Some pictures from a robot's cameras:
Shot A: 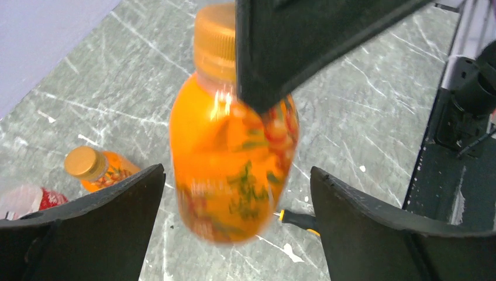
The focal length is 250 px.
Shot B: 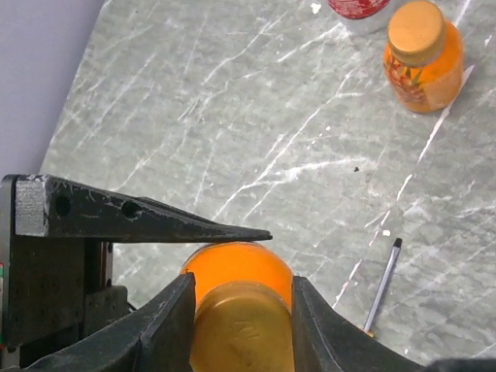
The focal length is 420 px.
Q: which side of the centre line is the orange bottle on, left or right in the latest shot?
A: right
